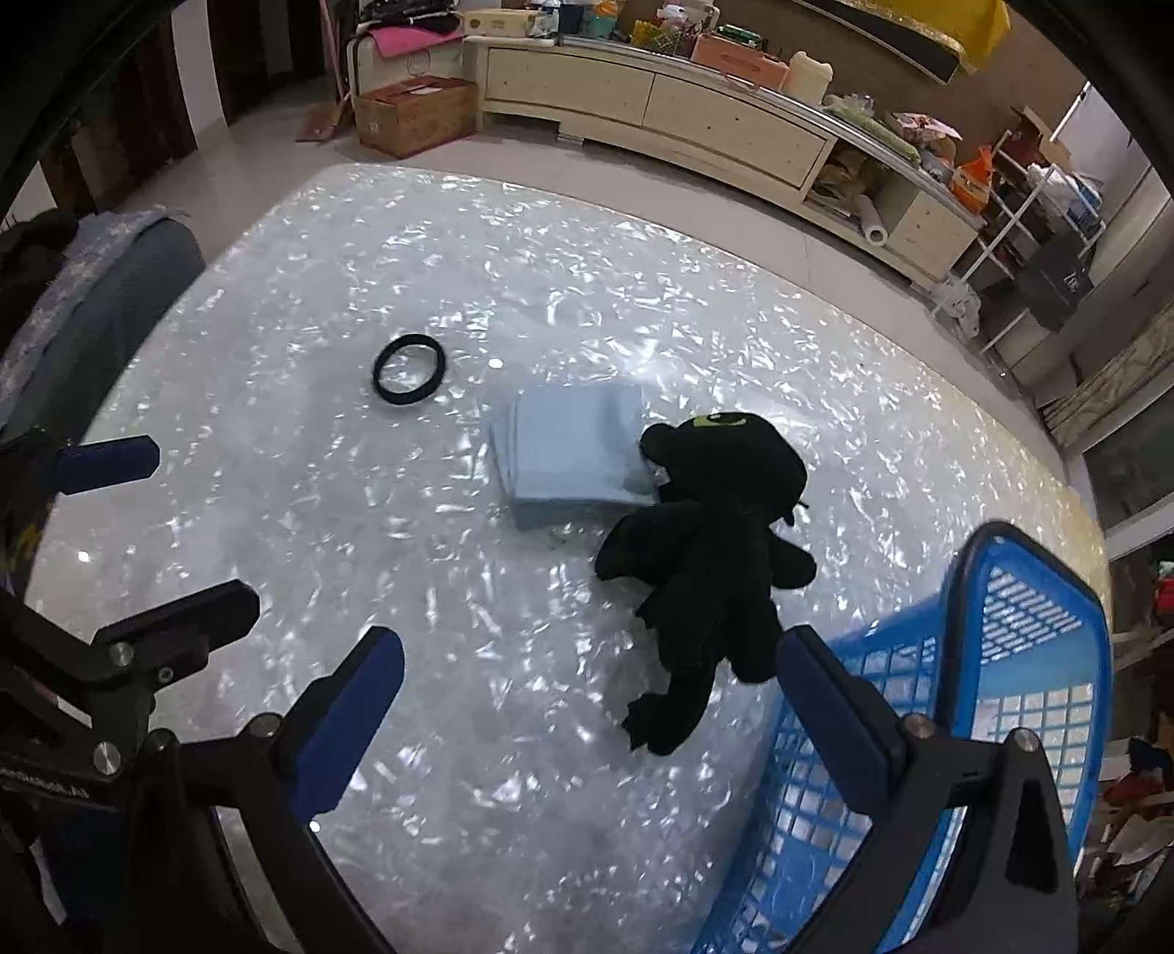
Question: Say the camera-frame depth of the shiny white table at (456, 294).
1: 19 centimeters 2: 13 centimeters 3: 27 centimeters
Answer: 3

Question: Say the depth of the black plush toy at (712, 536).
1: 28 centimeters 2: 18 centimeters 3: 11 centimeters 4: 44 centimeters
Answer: 2

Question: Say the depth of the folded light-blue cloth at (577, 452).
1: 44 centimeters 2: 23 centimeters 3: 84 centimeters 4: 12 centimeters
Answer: 2

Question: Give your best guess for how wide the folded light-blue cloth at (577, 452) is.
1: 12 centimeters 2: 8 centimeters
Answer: 2

